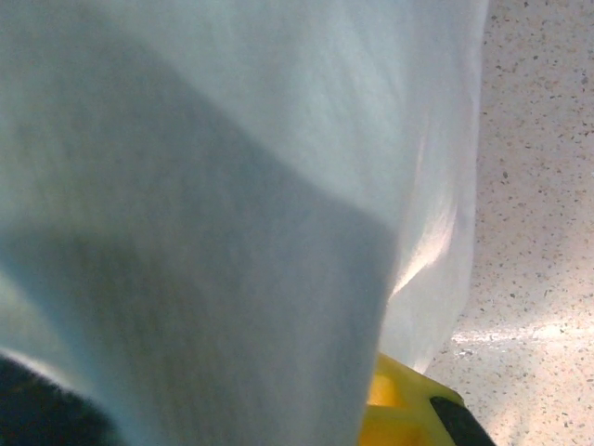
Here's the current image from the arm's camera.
Prompt: From the camera's point of view, which is nearer: the surface at x=557, y=132 or the surface at x=417, y=416?
Response: the surface at x=417, y=416

Prompt: Please report the distance between the lens and the surface at x=548, y=68.
Response: approximately 27.6cm

Prompt: From this vantage point, how far off is the surface at x=526, y=171?
Response: approximately 29.2cm

Prompt: How much distance separates the camera from the surface at x=509, y=352?
Response: approximately 32.1cm

Prompt: depth of the surface at x=438, y=414
Response: approximately 5.7cm

Prompt: how far away is the surface at x=526, y=171 from the surface at x=557, y=132
Response: approximately 3.6cm

